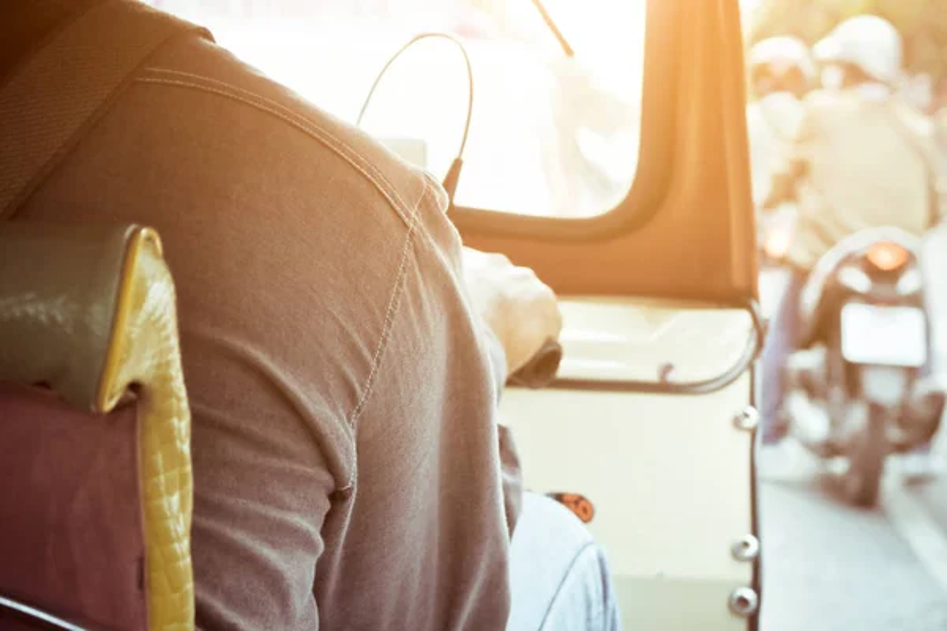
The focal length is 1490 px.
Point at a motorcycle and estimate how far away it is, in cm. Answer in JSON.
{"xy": [864, 360], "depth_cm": 435.8}
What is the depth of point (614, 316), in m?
2.940
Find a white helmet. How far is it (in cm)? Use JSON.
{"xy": [864, 48], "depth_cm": 485.4}
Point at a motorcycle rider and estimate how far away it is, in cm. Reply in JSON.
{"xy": [848, 168], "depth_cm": 482.1}
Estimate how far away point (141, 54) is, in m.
1.933
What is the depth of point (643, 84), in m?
2.944
